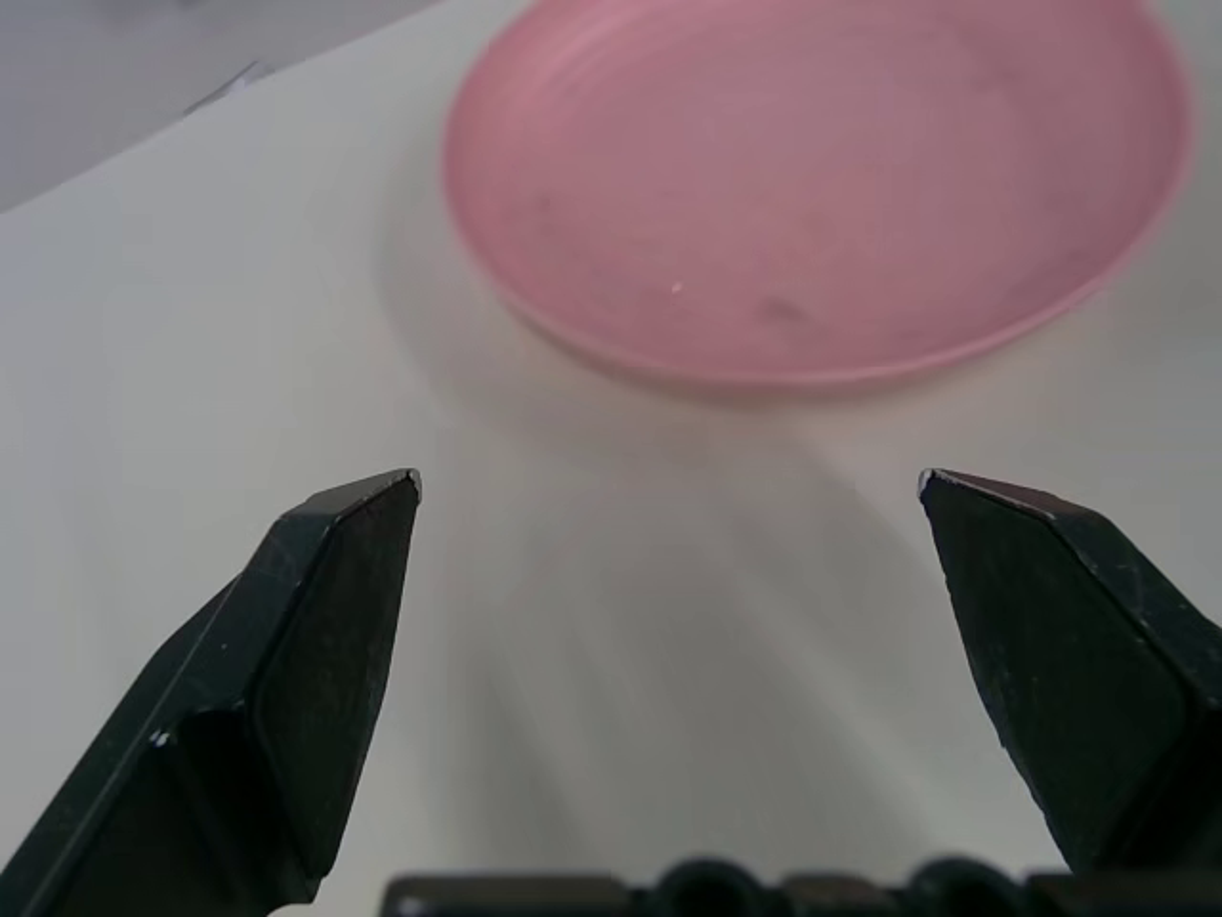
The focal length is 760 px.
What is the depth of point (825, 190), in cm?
20.9
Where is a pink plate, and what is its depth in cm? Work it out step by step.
Location: (821, 174)
Edges: (447, 195), (1171, 195)
Size in pixels = 1171 - 447 = 724 px
True size: about 18.7 cm
Depth = focal length * true size / size in pixels = 760 * 18.7 / 724 = 19.6 cm
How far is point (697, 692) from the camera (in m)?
0.149
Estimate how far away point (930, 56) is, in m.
0.227
